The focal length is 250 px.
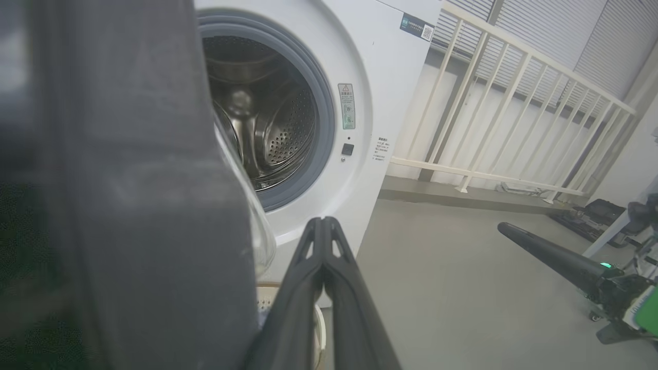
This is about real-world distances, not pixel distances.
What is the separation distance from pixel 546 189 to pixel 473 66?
3.921 feet

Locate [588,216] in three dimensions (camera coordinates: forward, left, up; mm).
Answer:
(1695, -1805, -265)

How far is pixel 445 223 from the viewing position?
1.342 m

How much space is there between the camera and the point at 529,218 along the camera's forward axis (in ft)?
5.369

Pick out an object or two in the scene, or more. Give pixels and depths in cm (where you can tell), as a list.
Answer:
- pale railing (513, 103): 138.8 cm
- door (129, 180)

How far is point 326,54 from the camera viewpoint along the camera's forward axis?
1.318ft

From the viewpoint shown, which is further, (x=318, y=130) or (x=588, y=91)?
(x=588, y=91)

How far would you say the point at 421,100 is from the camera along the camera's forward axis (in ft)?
4.258

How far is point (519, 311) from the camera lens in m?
0.841

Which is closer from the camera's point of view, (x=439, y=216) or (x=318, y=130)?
(x=318, y=130)

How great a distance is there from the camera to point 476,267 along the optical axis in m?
1.035

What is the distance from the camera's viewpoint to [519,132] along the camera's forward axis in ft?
4.920

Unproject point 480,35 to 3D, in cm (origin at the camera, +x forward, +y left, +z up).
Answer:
(115.5, -70.2, 66.0)

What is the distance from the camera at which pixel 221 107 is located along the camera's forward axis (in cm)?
67.3

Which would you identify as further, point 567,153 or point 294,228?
point 567,153

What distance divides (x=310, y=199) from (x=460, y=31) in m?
1.127

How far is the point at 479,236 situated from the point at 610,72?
140.1cm

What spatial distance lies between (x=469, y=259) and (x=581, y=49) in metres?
1.411
